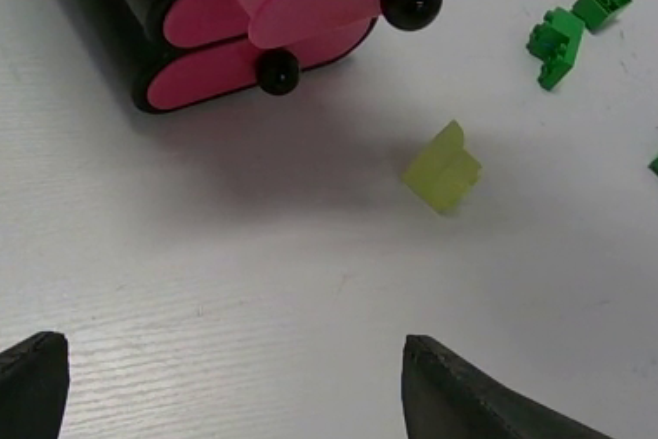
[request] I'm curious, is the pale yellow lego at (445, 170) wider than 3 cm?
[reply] yes
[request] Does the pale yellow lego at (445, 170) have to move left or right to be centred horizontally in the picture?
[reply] left
